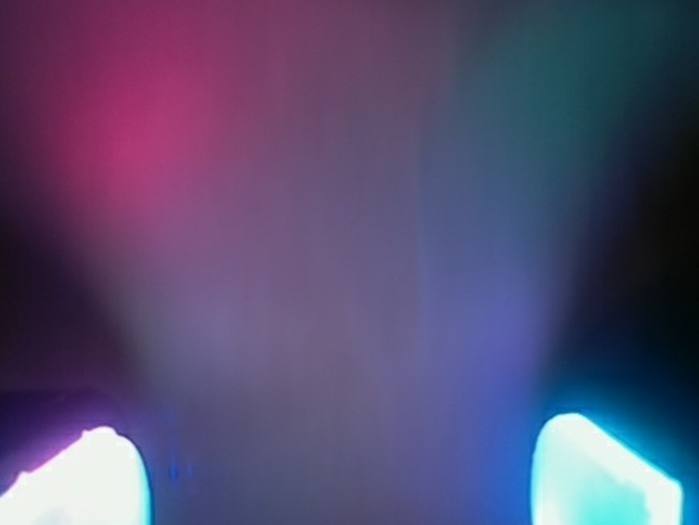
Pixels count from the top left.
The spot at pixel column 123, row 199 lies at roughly 8.5 cm from the camera.
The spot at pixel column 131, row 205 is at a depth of 8.5 cm.
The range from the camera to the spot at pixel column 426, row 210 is 8.7 cm.
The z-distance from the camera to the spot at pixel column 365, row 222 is 8.7 cm.
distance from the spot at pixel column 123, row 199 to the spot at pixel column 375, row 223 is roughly 4.2 cm
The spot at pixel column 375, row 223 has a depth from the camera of 8.7 cm.
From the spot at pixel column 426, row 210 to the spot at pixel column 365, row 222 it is 1.0 cm.
